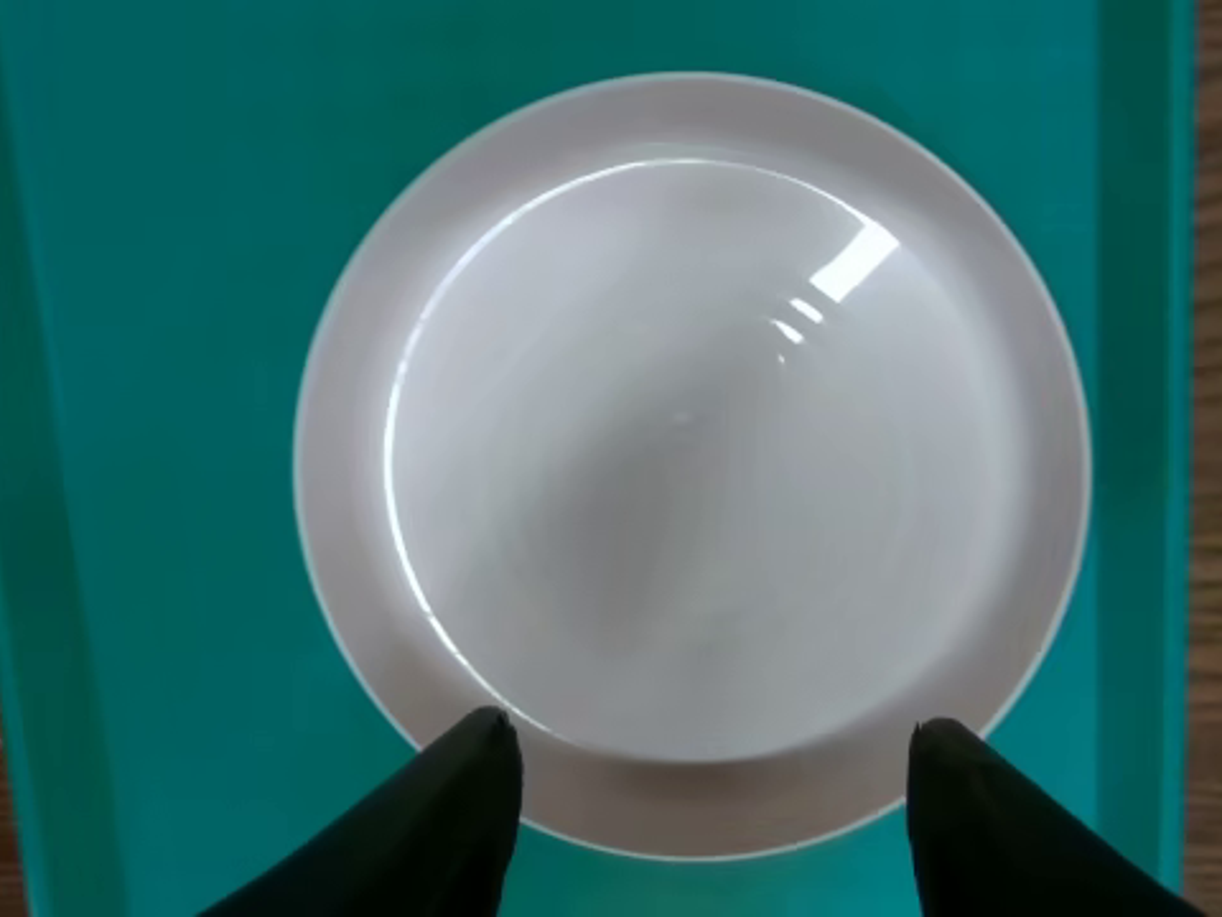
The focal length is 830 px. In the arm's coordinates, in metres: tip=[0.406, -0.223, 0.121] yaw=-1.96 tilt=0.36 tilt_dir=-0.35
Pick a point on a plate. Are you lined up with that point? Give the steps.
Plate: pixel (696, 421)
Going straight down, the gripper lands at: (723, 551)
Offset right in the image: about -0.008 m
Offset up in the image: about 0.033 m
Image right, in the arm's axes = (cos(yaw), sin(yaw)) = (cos(-1.96), sin(-1.96)) = (-0.379, -0.925)
Image up, in the arm's axes = (-sin(yaw), cos(yaw)) = (0.925, -0.379)
Move = offset right * image right + offset up * image up = -0.008 * (-0.379, -0.925) + 0.033 * (0.925, -0.379) = (0.034, -0.005) m
New position = tip + move = (0.406, -0.223) + (0.034, -0.005) = (0.440, -0.228) m
Distance to move = sqrt(0.034^2 + (-0.005)^2) = 0.034 m
Lined up (within 0.02 m)? 0.034 >= 0.02, so no
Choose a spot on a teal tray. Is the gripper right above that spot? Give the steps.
Teal tray: pixel (164, 149)
Going straight down, the gripper lands at: (723, 551)
Offset right in the image: about -0.145 m
Offset up in the image: about 0.101 m
Image right, in the arm's axes = (cos(yaw), sin(yaw)) = (cos(-1.96), sin(-1.96)) = (-0.379, -0.925)
Image up, in the arm's axes = (-sin(yaw), cos(yaw)) = (0.925, -0.379)
Move = offset right * image right + offset up * image up = -0.145 * (-0.379, -0.925) + 0.101 * (0.925, -0.379) = (0.148, 0.096) m
New position = tip + move = (0.406, -0.223) + (0.148, 0.096) = (0.554, -0.127) m
Distance to move = sqrt(0.148^2 + 0.096^2) = 0.176 m
Lined up (within 0.02 m)? 0.176 >= 0.02, so no
